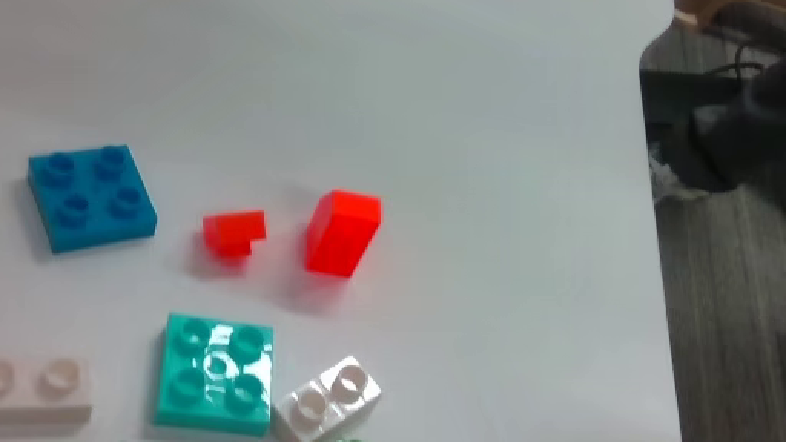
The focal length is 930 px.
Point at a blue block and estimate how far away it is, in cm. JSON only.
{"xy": [89, 192], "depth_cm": 28.7}
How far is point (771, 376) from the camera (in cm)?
139.3
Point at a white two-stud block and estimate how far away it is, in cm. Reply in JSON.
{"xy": [8, 390], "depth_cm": 23.9}
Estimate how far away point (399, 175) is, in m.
0.343
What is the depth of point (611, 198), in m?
0.369
